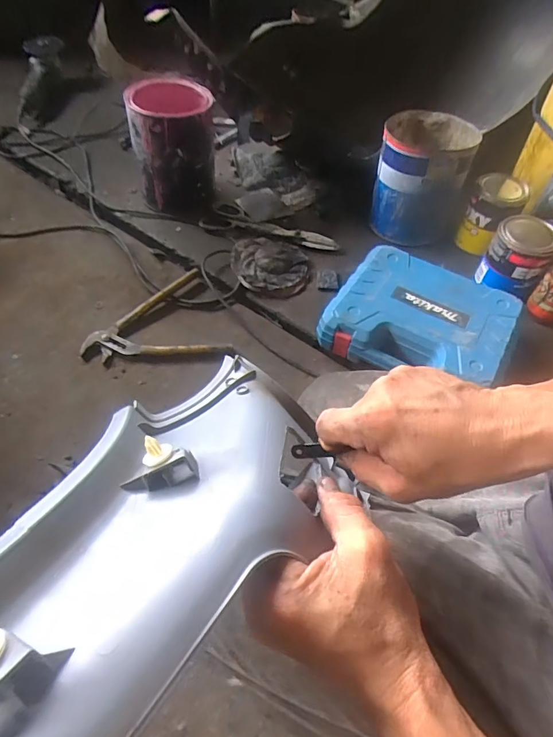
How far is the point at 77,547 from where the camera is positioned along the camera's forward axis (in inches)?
8.85

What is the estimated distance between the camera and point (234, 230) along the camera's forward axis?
911mm

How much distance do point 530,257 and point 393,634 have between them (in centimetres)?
72.3

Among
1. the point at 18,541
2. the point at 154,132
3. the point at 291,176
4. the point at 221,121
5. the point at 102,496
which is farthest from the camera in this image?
the point at 221,121

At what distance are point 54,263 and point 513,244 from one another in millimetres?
821

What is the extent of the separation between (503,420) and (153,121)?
790 mm

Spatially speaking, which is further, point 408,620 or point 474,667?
point 474,667

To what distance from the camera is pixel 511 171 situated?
1.04 meters

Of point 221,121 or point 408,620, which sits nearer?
point 408,620

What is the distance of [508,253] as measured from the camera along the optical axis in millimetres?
755

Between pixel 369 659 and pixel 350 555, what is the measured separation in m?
0.05

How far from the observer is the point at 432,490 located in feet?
0.85

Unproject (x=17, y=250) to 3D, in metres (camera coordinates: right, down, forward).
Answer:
(-0.498, -0.227, 0.856)

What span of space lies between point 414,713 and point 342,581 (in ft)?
0.21

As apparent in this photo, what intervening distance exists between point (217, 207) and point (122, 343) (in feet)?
1.28

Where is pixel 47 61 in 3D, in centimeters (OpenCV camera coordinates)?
(-62.0, -83.5, 120.8)

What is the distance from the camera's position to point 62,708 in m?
0.17

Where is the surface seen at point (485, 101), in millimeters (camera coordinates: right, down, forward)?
(466, -597, 993)

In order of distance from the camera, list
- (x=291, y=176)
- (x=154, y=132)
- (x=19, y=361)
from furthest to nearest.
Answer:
(x=291, y=176) → (x=154, y=132) → (x=19, y=361)

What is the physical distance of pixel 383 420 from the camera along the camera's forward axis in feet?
0.83

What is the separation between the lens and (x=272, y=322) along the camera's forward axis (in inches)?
31.19

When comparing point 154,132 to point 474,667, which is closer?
point 474,667

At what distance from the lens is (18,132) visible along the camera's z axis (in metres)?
1.08
